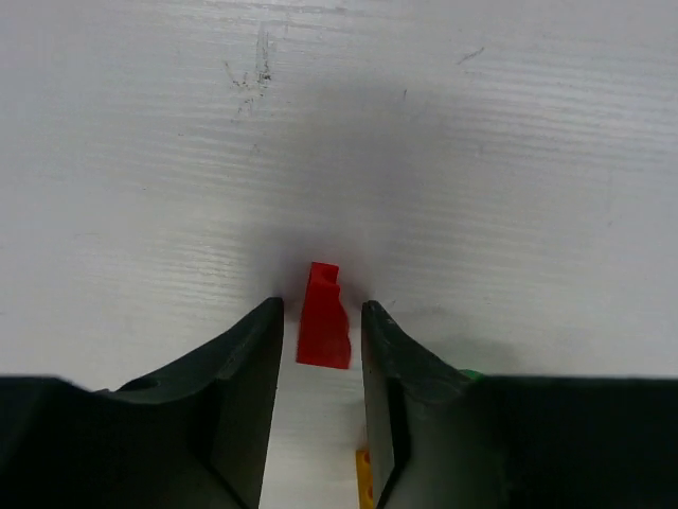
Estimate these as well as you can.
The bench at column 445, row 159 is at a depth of 13.3 cm.
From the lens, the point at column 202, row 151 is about 12.9 cm away.
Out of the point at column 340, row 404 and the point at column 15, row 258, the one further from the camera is the point at column 340, row 404.
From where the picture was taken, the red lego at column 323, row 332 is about 14.0 cm away.
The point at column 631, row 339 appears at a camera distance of 16.3 cm.
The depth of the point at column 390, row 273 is 14.8 cm.
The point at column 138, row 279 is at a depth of 14.7 cm.
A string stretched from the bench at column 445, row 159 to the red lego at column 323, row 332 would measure 6.9 cm.
